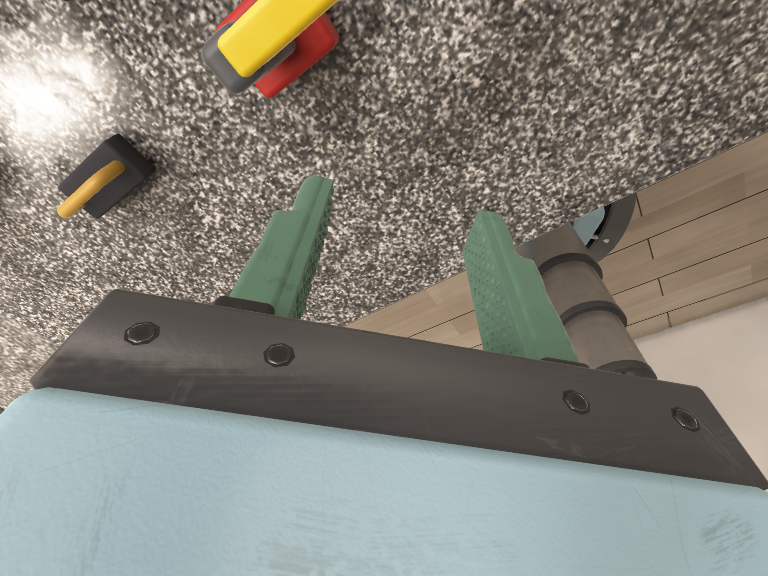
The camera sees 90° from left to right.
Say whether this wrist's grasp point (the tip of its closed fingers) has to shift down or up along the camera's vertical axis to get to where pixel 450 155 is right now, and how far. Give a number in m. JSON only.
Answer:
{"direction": "up", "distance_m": 0.148}

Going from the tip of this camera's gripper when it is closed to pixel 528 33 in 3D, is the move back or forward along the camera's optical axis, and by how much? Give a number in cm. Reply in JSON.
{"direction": "forward", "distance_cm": 26.7}

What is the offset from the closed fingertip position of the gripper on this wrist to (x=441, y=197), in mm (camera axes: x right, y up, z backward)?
(75, 102, -396)

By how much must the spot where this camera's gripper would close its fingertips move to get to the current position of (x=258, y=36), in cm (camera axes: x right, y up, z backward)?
(-9.6, 15.1, -12.2)

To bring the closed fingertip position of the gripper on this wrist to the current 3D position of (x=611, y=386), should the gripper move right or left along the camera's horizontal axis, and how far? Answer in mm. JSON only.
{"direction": "right", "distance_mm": 35}

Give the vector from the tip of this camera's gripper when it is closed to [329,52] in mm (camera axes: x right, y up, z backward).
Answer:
(-69, 241, -286)

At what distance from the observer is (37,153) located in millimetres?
526

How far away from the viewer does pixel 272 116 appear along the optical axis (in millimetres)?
483

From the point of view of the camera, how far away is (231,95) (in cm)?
46.9

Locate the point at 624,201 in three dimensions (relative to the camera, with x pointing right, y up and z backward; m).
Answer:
(0.698, 0.251, -1.107)

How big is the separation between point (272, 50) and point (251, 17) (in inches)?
0.88

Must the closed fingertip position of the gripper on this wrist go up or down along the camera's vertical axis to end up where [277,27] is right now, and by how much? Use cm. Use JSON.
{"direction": "up", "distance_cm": 15.5}

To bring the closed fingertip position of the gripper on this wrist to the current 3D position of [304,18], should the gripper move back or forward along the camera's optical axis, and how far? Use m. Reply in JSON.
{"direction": "forward", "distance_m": 0.114}

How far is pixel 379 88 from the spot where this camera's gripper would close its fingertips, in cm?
37.4

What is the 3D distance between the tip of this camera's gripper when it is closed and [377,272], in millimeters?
487

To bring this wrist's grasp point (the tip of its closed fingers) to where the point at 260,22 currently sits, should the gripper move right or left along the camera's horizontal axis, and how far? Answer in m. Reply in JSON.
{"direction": "left", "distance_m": 0.093}

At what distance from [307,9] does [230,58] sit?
0.068 m

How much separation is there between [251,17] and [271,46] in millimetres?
20

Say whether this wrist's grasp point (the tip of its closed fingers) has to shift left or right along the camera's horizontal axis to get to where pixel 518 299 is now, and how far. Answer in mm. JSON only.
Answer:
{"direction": "right", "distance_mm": 31}

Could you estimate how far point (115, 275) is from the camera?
662mm
